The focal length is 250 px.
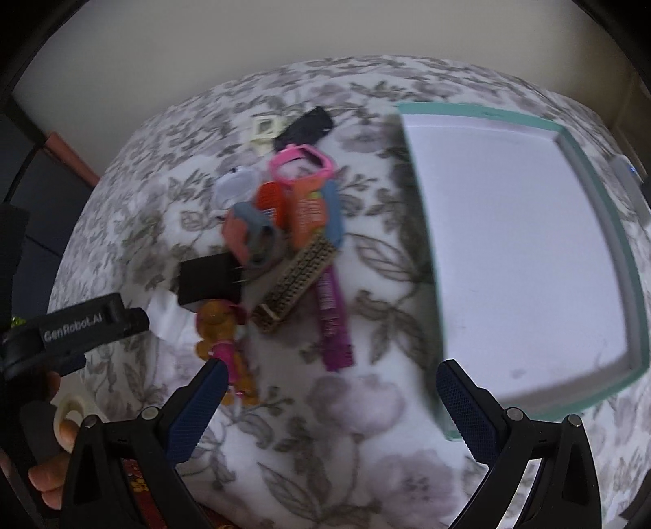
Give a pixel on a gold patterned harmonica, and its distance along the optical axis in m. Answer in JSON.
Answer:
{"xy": [296, 280], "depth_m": 0.164}

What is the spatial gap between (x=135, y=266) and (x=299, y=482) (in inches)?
11.88

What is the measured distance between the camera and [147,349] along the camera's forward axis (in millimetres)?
203

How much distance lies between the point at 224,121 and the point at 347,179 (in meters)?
0.27

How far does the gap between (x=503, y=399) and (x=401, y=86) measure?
37.0 cm

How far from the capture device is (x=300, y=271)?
0.16m

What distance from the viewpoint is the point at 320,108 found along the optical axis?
8.59 inches

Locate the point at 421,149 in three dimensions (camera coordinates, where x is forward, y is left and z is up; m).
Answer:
(0.204, -0.088, 0.131)

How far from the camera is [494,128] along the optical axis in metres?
0.19

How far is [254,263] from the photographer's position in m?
0.17

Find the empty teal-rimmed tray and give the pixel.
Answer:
(610,212)

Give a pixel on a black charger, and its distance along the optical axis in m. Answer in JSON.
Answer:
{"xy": [209, 280], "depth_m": 0.179}

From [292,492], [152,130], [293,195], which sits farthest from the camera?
[152,130]

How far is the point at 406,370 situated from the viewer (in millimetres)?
152

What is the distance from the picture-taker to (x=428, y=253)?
17.4cm

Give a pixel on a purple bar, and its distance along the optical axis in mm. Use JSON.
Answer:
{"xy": [334, 321], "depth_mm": 163}

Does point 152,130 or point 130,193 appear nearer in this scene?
point 130,193

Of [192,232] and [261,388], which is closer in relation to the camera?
[261,388]

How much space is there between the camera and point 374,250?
0.603ft

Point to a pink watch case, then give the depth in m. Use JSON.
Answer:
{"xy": [303, 162], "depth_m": 0.232}

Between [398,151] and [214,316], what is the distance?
21.6 cm

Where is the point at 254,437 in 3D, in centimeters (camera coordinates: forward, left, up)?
(15.6, 5.6, -11.2)
